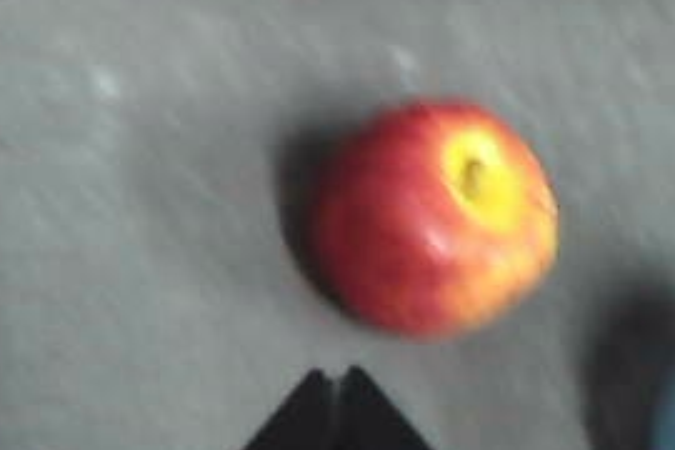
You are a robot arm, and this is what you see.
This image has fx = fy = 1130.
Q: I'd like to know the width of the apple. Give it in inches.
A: about 3.1 inches
